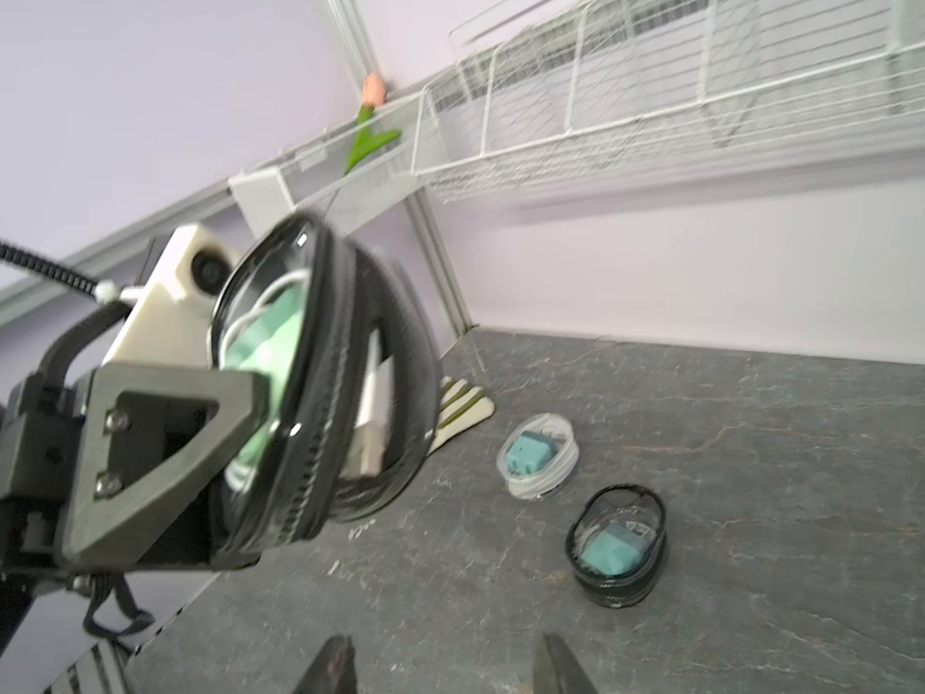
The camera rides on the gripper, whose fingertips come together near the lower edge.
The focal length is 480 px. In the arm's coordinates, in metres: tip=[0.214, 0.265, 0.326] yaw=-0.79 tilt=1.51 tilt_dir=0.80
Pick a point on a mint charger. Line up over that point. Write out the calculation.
Mint charger: at (266, 345)
Spot straight below the gripper: below the image
Offset right in the image ~ -0.039 m
Offset up in the image ~ 0.079 m
Image right, in the arm's axes = (cos(yaw), sin(yaw)) = (cos(-0.79), sin(-0.79)) = (0.704, -0.710)
Image up, in the arm's axes = (-sin(yaw), cos(yaw)) = (0.710, 0.704)
Move = offset right * image right + offset up * image up = -0.039 * (0.704, -0.710) + 0.079 * (0.710, 0.704) = (0.029, 0.083) m
New position = tip + move = (0.214, 0.265) + (0.029, 0.083) = (0.243, 0.348) m
Length of the move = sqrt(0.029**2 + 0.083**2) = 0.088 m
Lined up already (within 0.02 m)? 0.088 >= 0.02, so no
